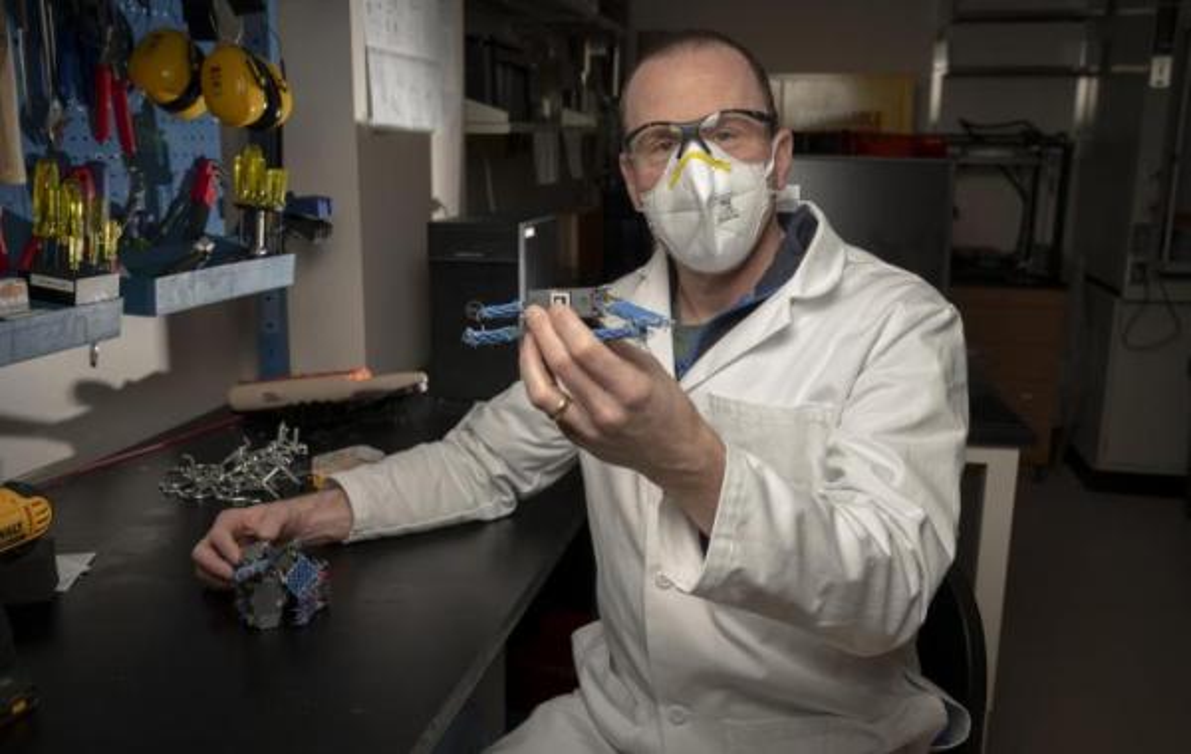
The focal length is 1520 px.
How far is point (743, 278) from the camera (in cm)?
148.8
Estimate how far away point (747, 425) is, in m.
1.369
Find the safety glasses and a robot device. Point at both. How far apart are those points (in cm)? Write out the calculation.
Safety glasses: pixel (703, 133), depth ≈ 141.4 cm
Robot device: pixel (580, 300), depth ≈ 117.7 cm
Gap in the image plane ≈ 20.2 cm
Depth gap = 141.4 - 117.7 = 23.7 cm
Straight-line distance = √(gap in the image plane² + depth gap²) = √(20.2² + 23.7²) = 31.1 cm
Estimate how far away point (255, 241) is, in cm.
168.8
